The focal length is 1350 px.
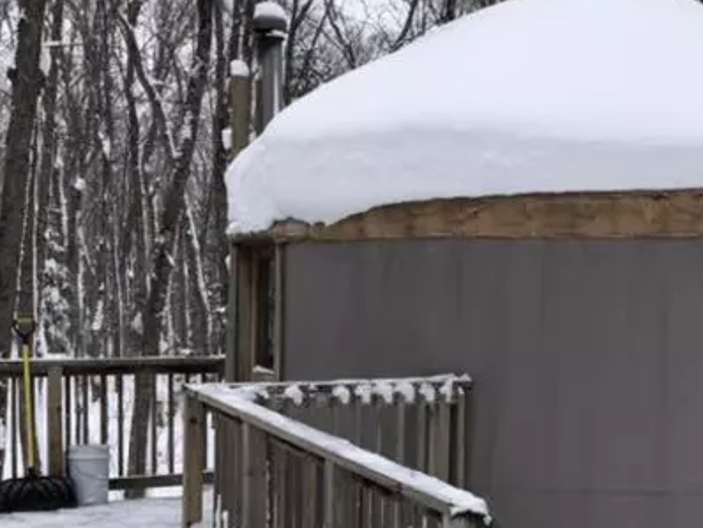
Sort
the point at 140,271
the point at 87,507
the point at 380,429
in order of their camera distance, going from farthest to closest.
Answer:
the point at 140,271, the point at 87,507, the point at 380,429

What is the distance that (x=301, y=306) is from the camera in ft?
22.1

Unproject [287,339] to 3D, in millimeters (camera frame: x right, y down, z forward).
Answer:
(-315, 383, 6871)

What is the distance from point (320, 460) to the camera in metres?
4.31

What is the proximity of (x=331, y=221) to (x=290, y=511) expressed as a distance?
200 centimetres

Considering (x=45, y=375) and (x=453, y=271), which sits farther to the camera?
(x=45, y=375)

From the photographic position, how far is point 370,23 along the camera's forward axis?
25.3 metres

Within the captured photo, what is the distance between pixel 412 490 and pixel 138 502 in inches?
203

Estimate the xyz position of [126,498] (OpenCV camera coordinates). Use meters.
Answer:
(-1.39, 1.47, 8.66)

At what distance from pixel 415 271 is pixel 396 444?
88 cm

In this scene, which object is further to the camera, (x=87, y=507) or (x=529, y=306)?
(x=87, y=507)

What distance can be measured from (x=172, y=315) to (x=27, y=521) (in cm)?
2253

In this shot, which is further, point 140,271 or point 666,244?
point 140,271

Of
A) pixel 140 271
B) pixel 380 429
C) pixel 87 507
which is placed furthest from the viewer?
pixel 140 271

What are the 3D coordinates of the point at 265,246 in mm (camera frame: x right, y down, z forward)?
(-466, -94, 7721)

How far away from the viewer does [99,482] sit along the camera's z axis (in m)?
8.42

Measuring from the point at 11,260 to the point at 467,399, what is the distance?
21.6 ft

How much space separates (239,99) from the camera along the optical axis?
8832mm

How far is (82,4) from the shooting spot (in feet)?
78.0

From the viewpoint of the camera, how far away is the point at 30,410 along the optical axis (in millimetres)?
8289

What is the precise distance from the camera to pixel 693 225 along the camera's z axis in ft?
18.8

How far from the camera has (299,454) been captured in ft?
15.5

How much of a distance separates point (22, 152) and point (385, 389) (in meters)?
6.61
